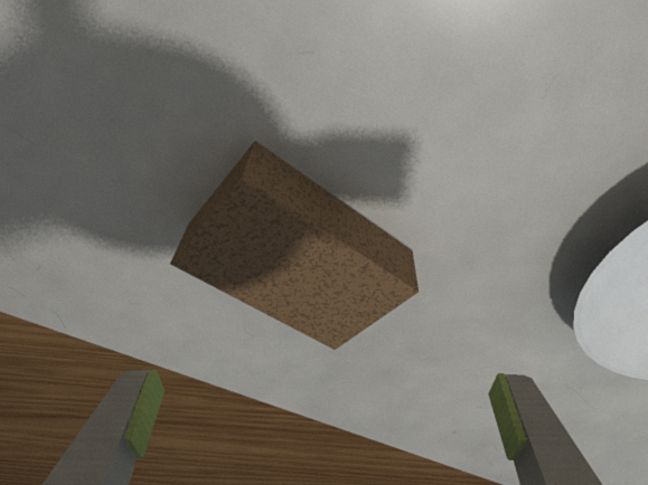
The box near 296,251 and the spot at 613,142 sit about 131mm from each other.
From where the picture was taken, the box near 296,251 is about 175mm away.
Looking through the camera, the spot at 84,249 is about 219mm away.
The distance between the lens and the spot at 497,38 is 144mm.
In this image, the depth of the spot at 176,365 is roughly 283mm.
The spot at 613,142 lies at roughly 166mm from the camera.
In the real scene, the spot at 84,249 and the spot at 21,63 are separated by 91mm, point to point.
